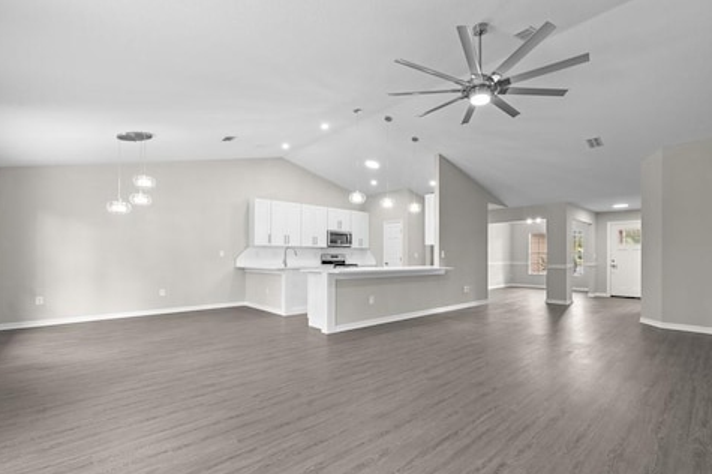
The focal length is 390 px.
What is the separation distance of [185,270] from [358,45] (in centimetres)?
624

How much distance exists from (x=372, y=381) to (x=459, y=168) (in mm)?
5419

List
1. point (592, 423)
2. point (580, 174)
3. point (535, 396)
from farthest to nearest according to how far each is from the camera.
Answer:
1. point (580, 174)
2. point (535, 396)
3. point (592, 423)

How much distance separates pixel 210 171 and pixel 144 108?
13.4 ft

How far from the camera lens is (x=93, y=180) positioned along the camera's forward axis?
7246 mm

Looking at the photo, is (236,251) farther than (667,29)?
Yes

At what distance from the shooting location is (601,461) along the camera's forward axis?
1.91m

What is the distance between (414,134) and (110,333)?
548cm

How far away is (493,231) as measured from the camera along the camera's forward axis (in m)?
12.6

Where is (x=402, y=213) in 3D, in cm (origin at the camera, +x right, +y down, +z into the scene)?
(125, -56, 986)

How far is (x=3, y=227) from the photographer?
661 centimetres

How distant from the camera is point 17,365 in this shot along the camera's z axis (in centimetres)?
435

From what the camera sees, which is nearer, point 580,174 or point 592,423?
point 592,423

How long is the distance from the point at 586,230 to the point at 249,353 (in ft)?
31.3

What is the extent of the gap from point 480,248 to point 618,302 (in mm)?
3641

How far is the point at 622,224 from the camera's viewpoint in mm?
9488

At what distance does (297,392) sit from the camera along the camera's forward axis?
3.23 m

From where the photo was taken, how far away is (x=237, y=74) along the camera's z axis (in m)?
3.75

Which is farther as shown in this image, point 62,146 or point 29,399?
point 62,146

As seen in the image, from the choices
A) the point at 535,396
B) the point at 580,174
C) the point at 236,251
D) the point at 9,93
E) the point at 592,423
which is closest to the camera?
the point at 592,423

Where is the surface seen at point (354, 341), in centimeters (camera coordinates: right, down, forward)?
(2, 136, 504)

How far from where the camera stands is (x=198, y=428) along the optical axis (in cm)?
263

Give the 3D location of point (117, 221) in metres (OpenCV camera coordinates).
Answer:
(-4.11, -0.24, 7.46)
